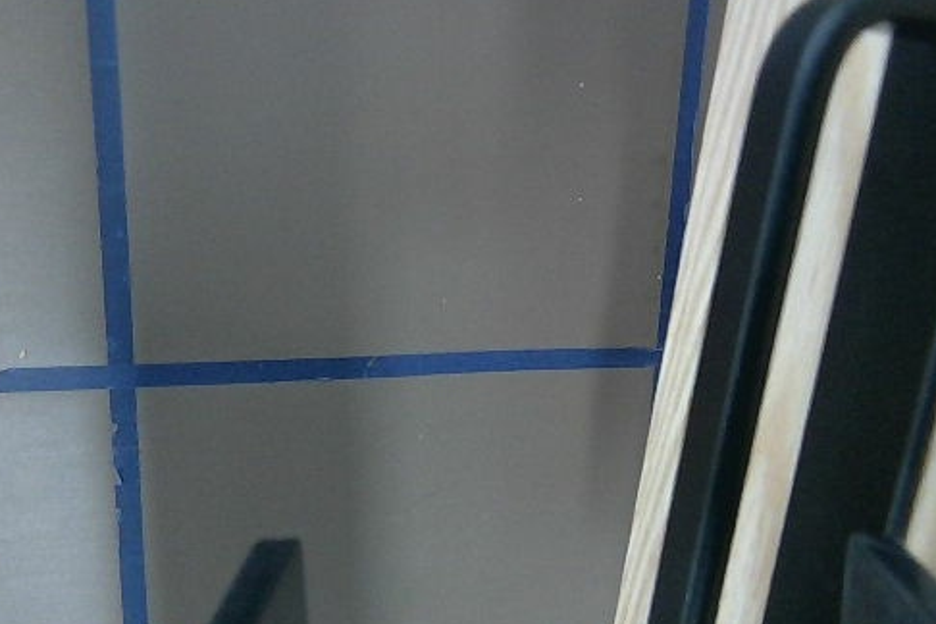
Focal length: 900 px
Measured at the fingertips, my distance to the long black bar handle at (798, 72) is 9 centimetres.
